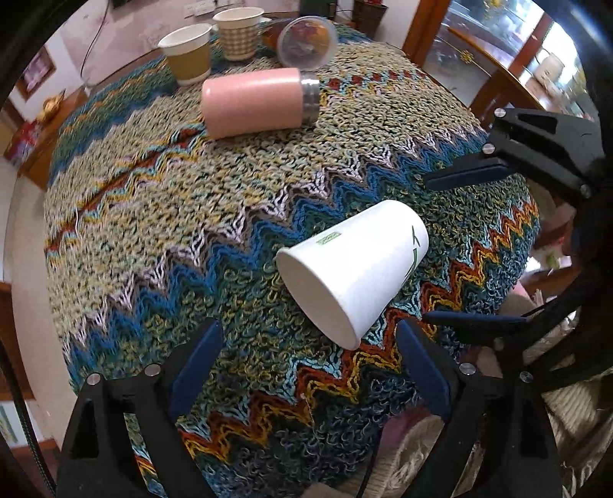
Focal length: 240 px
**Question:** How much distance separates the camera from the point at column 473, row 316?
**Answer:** Approx. 0.093 m.

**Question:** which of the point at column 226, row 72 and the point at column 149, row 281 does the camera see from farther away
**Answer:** The point at column 226, row 72.

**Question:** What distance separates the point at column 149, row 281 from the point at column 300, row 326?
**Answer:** Approx. 0.132 m.

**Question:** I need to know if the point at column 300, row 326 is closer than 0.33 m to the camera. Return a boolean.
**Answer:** True

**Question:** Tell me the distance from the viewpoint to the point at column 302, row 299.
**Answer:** Approx. 0.162 m.

